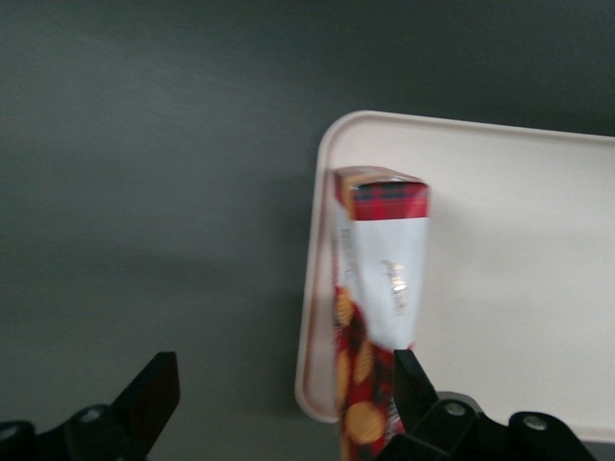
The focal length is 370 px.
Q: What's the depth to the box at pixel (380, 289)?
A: 19 cm
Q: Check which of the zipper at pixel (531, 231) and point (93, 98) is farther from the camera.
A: no zipper in view
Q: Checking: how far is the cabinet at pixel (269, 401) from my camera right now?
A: not visible
